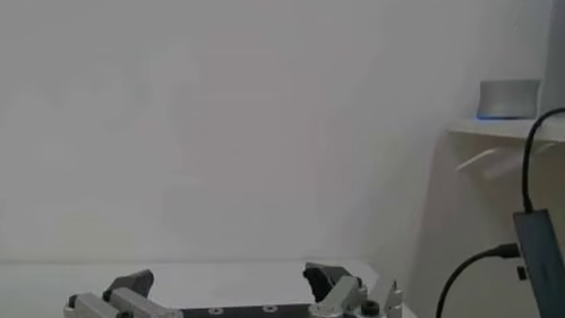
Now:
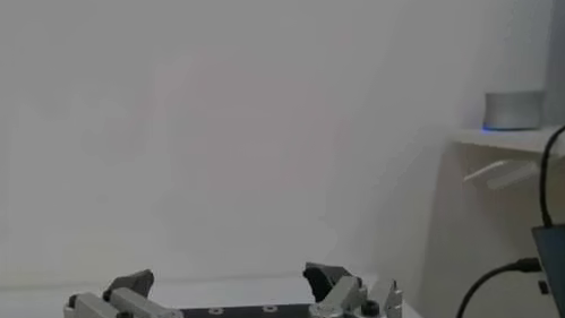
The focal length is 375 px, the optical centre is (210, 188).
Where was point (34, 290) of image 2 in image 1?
[33, 262]
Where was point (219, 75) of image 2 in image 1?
[215, 57]
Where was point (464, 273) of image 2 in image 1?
[456, 263]
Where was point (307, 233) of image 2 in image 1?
[299, 217]
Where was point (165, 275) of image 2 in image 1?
[159, 253]
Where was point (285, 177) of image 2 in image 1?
[279, 160]
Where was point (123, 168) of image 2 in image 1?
[121, 146]
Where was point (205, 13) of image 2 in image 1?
out of view
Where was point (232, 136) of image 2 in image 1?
[227, 118]
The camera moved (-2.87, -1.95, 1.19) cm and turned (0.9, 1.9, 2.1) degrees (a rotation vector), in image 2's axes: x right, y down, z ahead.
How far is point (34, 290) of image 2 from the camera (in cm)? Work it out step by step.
Match in image 1: (33, 262)
Lens distortion: small
With the camera's turn undone = (33, 262) rotated by (-0.9, -1.9, -2.1) degrees = (20, 276)
Disparity in x = 20 - 34 = -14 px
Pixels from centre = 20 - 210 = -190 px
Depth = (focal length * move right - pixels from centre * move ahead) / disparity = (375 * (-2.87) - (-190) * 1.19) / (-14) = (-1076.25 - (-226.1)) / (-14) = -850.15 / (-14) = 60.7 cm
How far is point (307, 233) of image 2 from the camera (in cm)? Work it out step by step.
Match in image 1: (299, 217)
Lens distortion: small
With the camera's turn undone = (299, 217) rotated by (-0.9, -1.9, -2.1) degrees = (287, 220)
Disparity in x = 287 - 307 = -20 px
Pixels from centre = 287 - 210 = 77 px
Depth = (focal length * move right - pixels from centre * move ahead) / disparity = (375 * (-2.87) - 77 * 1.19) / (-20) = (-1076.25 - 91.63) / (-20) = -1167.88 / (-20) = 58.4 cm
